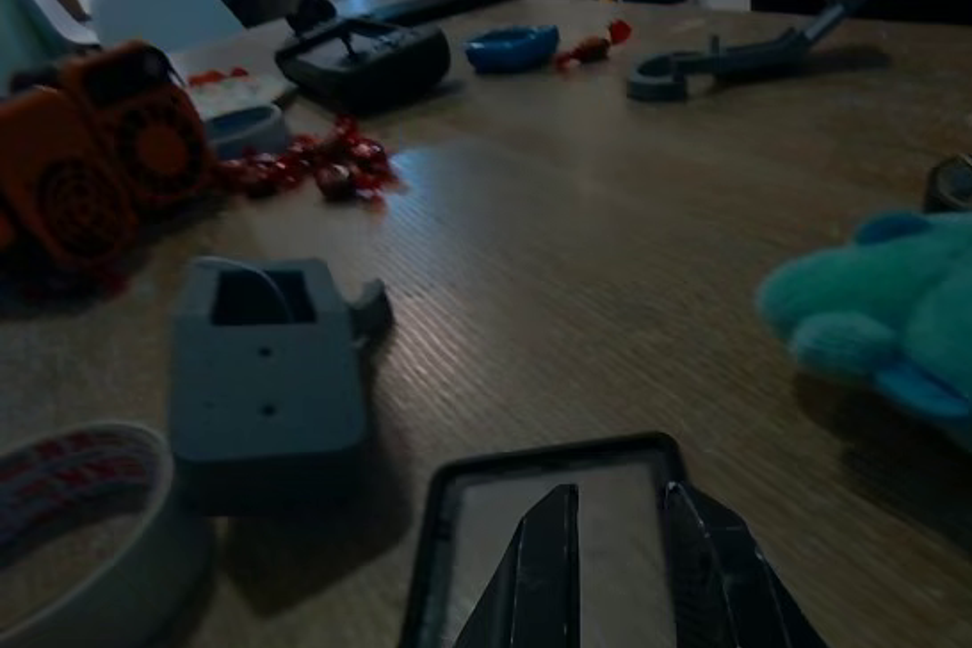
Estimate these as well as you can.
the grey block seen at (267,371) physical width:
48 mm
